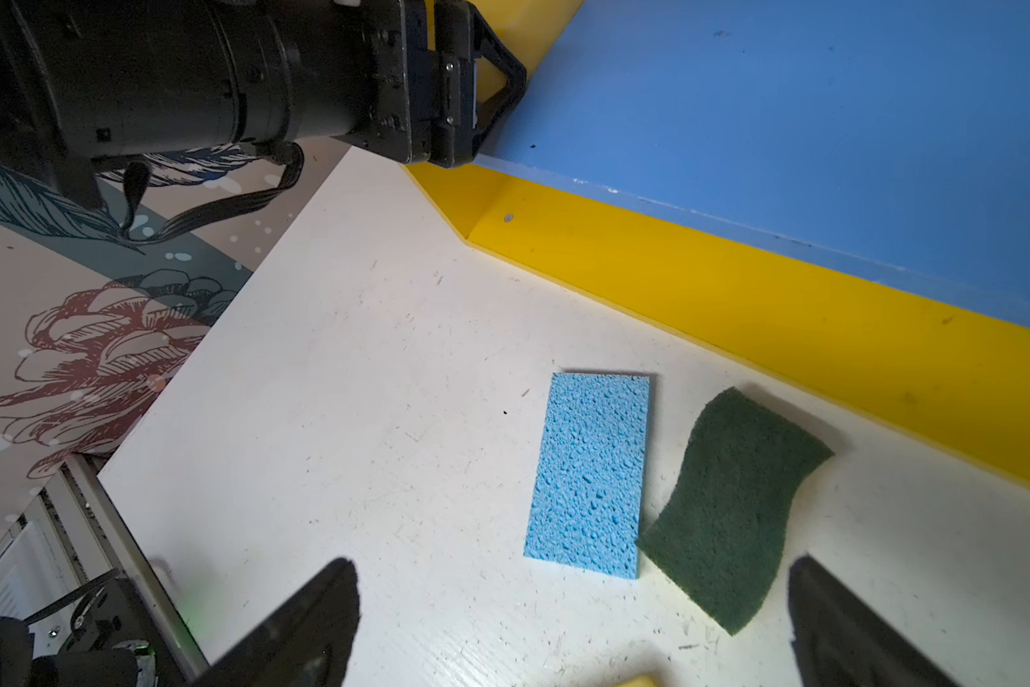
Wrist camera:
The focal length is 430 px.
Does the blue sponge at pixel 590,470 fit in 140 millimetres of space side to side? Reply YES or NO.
YES
